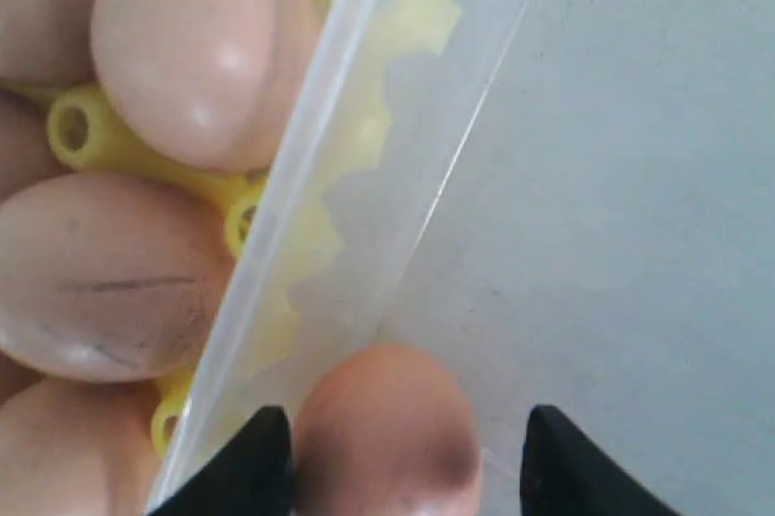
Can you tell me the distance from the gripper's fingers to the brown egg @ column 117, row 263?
63mm

